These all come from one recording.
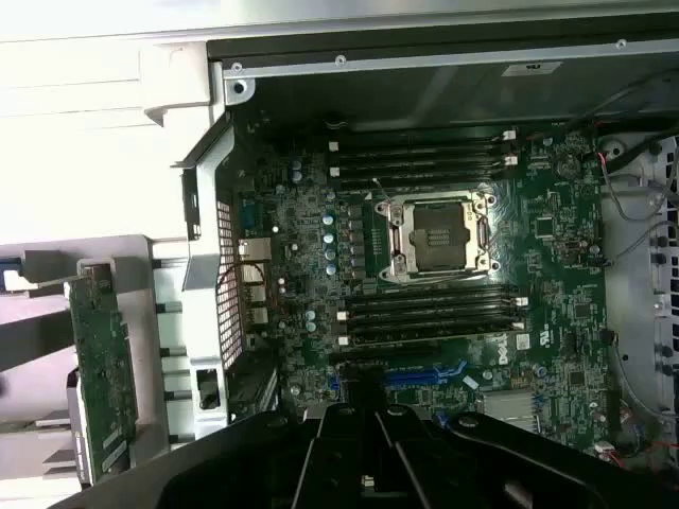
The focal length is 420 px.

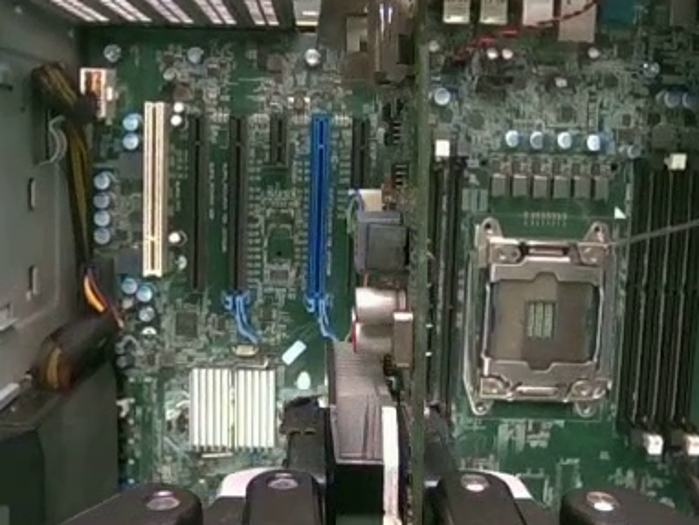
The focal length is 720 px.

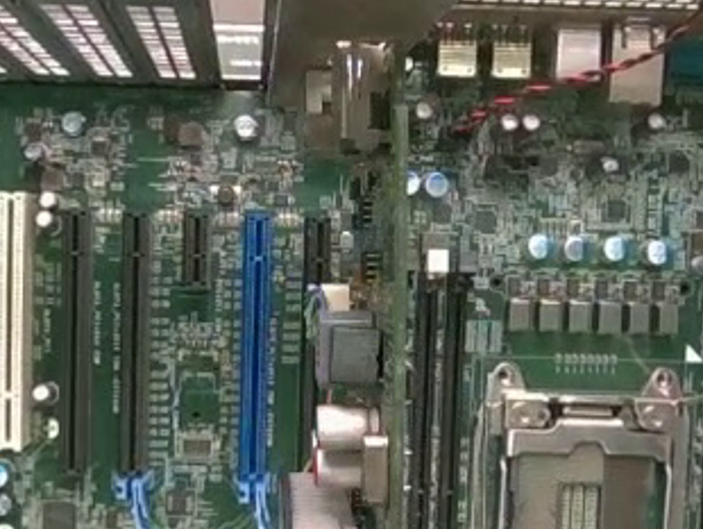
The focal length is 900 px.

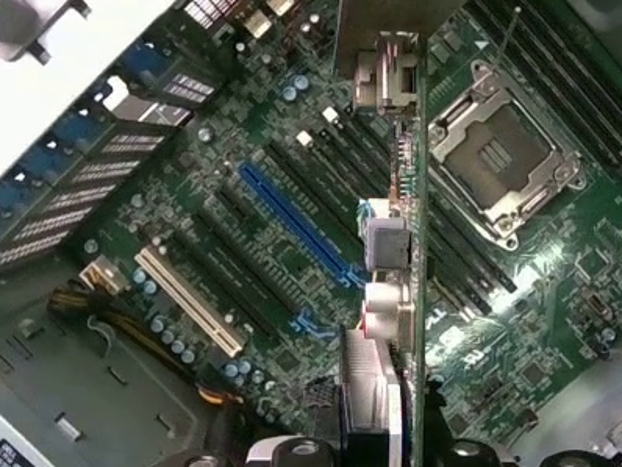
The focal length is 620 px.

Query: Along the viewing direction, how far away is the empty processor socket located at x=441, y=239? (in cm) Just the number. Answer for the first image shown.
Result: 35.0
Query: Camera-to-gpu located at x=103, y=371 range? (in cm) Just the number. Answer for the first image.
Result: 30.9
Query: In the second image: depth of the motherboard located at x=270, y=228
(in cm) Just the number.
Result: 36.7
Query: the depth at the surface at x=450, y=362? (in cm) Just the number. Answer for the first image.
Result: 35.6
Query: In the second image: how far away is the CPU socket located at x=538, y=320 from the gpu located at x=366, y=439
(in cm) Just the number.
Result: 26.5
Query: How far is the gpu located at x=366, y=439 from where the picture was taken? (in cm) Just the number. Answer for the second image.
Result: 12.9
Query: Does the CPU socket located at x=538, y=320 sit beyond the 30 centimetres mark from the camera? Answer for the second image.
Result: Yep
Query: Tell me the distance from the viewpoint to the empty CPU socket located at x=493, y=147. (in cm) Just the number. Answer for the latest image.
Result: 36.8
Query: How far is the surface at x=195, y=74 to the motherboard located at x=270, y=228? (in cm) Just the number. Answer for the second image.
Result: 8.6
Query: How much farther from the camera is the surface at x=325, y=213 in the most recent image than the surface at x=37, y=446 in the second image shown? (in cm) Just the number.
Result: 10.9
